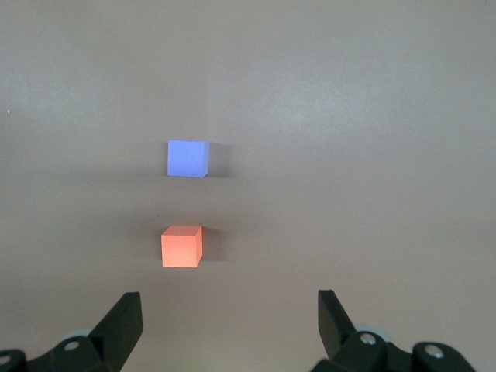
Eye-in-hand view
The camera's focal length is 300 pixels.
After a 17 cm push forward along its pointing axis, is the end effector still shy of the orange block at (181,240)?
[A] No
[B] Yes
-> B
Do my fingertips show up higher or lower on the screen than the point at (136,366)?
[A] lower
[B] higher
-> B
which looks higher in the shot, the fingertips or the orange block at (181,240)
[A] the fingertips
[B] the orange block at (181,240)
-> B
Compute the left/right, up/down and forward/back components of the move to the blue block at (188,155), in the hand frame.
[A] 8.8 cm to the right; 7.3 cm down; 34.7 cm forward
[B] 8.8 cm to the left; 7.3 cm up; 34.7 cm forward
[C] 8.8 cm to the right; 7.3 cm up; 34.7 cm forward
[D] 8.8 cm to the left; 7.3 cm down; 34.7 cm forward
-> B
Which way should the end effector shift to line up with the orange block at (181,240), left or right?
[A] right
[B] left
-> B
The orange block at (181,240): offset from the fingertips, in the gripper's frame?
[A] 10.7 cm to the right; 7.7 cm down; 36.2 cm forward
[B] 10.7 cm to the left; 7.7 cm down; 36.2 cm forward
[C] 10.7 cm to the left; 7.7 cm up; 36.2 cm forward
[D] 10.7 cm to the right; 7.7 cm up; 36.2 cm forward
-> B
